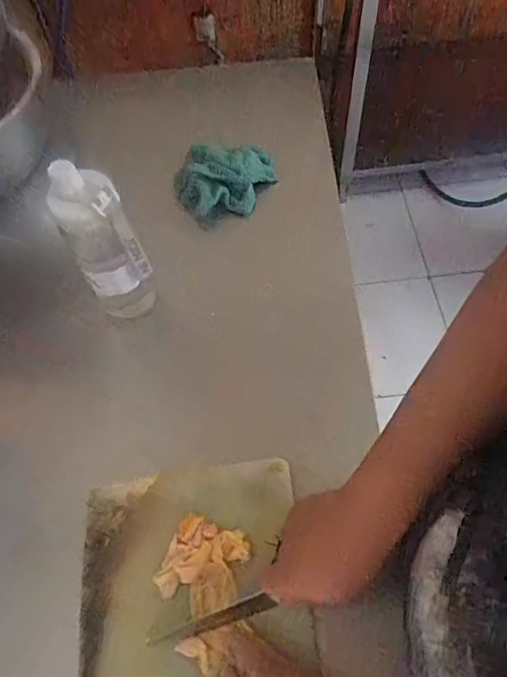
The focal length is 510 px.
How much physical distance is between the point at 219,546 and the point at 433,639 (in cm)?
23.2

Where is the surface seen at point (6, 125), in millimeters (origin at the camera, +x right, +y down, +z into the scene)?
(-403, -347, 835)

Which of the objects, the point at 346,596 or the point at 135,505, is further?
the point at 135,505

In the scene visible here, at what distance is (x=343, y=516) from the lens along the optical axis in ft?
1.48

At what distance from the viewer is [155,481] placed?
0.57 m

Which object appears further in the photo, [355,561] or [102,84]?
[102,84]

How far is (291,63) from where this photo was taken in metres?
0.99

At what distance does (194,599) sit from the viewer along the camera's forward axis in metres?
0.50

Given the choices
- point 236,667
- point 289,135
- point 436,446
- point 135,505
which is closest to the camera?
point 436,446

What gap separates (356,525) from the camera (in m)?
0.44

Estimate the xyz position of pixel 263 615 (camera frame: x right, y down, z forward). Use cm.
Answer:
(1.0, 27.0, 49.9)

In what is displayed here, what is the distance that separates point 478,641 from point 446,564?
8.9 cm

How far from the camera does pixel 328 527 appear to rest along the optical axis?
0.46 meters

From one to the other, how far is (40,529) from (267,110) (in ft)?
3.34

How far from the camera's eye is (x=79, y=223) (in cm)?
53.0

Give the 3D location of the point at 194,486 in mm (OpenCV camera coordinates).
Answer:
(-65, 163, 565)

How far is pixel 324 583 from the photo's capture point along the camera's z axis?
0.45m

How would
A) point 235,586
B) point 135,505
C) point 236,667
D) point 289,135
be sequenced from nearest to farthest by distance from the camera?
point 236,667, point 235,586, point 135,505, point 289,135

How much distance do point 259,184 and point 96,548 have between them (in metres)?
0.54

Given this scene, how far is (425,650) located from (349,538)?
101 millimetres

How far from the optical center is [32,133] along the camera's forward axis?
33.73 inches
